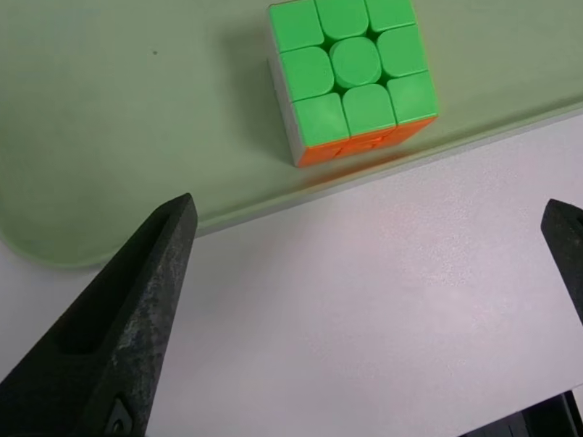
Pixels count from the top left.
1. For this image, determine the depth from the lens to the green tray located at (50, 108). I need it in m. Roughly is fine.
about 0.23 m
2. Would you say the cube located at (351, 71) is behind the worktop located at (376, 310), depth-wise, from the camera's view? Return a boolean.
false
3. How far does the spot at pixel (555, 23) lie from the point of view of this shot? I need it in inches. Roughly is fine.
about 10 in
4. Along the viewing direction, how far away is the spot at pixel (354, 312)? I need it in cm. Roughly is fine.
about 24 cm
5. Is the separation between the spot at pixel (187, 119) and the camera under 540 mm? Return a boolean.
true
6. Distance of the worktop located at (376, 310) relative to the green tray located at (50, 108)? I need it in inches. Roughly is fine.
about 7 in
